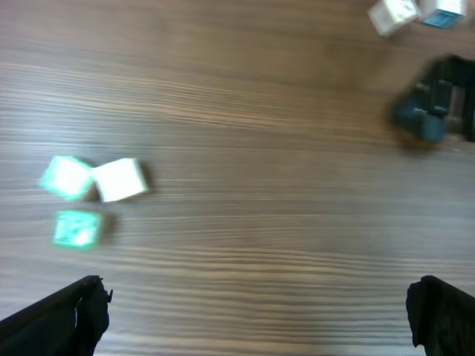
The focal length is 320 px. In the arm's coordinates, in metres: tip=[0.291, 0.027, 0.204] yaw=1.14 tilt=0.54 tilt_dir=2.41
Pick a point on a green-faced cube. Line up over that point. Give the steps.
Green-faced cube: at (67, 181)
Spot straight below the gripper: (222, 226)
Offset right in the image ≈ -0.126 m
Offset up in the image ≈ 0.039 m
Image right, in the arm's axes = (cos(yaw), sin(yaw)) = (cos(1.14), sin(1.14)) = (0.418, 0.909)
Image up, in the arm's axes = (-sin(yaw), cos(yaw)) = (-0.909, 0.418)
Move = offset right · image right + offset up · image up = -0.126 · (0.418, 0.909) + 0.039 · (-0.909, 0.418) = (-0.088, -0.098) m
New position = tip + move = (0.291, 0.027) + (-0.088, -0.098) = (0.203, -0.071) m
Length of the move = √((-0.088)² + (-0.098)²) = 0.132 m
Lined up before the move (within 0.02 m)? 0.132 ≥ 0.02, so no
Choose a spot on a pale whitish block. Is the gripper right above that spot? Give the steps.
Pale whitish block: at (118, 176)
Spot straight below the gripper: (222, 226)
Offset right in the image ≈ -0.088 m
Offset up in the image ≈ 0.044 m
Image right, in the arm's axes = (cos(yaw), sin(yaw)) = (cos(1.14), sin(1.14)) = (0.418, 0.909)
Image up, in the arm's axes = (-sin(yaw), cos(yaw)) = (-0.909, 0.418)
Move = offset right · image right + offset up · image up = -0.088 · (0.418, 0.909) + 0.044 · (-0.909, 0.418) = (-0.077, -0.062) m
New position = tip + move = (0.291, 0.027) + (-0.077, -0.062) = (0.214, -0.035) m
Length of the move = √((-0.077)² + (-0.062)²) = 0.099 m
Lined up (within 0.02 m)? 0.099 ≥ 0.02, so no
